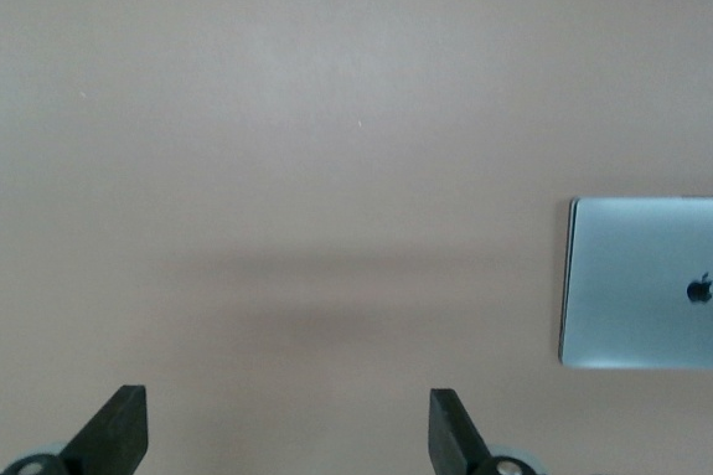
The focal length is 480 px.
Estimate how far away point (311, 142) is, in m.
0.565
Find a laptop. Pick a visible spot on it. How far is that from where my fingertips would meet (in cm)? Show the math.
Where the fingertips would meet: pixel (289, 397), depth ≈ 16.4 cm
Laptop: pixel (636, 310), depth ≈ 57.4 cm
Ahead = object depth − fingertip depth = 57.4 − 16.4 = 41.0 cm
Right of the fingertips ≈ 39.2 cm
Down from the fingertips ≈ 5.1 cm
Total distance = √(ahead² + right² + down²) = √(41.0² + 39.2² + 5.1²) = 57.0 cm
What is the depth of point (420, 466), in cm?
61.7
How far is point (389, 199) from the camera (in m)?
0.571
